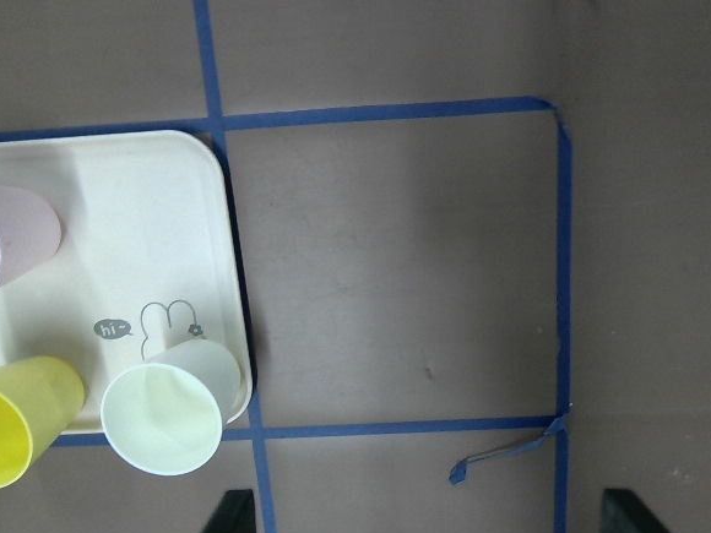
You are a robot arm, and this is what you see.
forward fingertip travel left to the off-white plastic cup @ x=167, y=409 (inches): 10.2
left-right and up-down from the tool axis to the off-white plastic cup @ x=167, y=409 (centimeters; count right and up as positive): -18.1, -5.7
